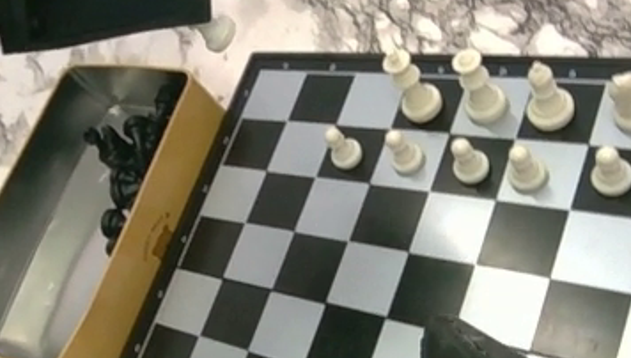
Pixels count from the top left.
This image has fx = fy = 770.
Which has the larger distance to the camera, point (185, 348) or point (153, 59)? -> My answer is point (153, 59).
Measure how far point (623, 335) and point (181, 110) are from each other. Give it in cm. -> I get 24.9 cm.
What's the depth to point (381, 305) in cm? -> Somewhere near 35.2 cm.
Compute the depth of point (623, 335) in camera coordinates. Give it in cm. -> That's 30.4 cm.
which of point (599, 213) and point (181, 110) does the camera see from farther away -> Point (181, 110) is the more distant one.
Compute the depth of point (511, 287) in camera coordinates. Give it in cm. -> Close to 33.1 cm.
